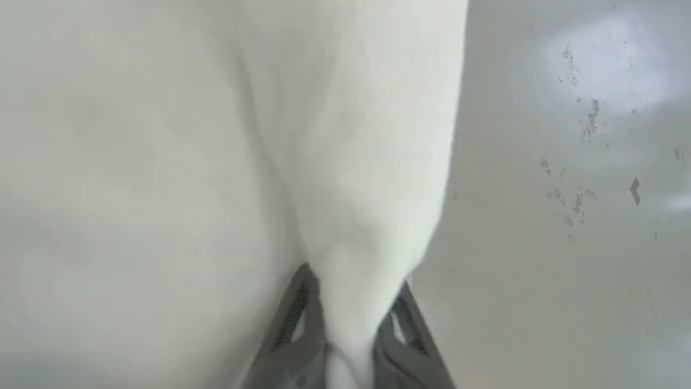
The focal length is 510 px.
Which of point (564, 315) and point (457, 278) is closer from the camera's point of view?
point (457, 278)

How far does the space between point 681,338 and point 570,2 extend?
0.804 metres

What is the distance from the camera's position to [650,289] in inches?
43.69

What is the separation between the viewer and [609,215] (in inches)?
40.98

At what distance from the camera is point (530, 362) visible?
85.3 cm

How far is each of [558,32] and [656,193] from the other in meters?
0.458

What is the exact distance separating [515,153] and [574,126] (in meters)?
0.193

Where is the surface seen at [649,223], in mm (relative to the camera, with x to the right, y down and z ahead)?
(673, 66, 1135)

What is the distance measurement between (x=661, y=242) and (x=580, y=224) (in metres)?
0.332

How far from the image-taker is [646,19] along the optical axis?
1.221 metres

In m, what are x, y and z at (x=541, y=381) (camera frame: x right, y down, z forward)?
(0.339, 0.323, 0.865)

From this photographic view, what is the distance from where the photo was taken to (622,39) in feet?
3.746

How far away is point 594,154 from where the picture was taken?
3.377ft

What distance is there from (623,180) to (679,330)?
15.91 inches

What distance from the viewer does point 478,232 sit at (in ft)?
2.668

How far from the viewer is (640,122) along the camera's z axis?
1153 mm

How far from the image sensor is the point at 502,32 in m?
0.898

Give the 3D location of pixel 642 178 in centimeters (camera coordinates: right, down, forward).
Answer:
(65.4, -3.4, 113.6)

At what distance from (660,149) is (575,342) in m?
0.555
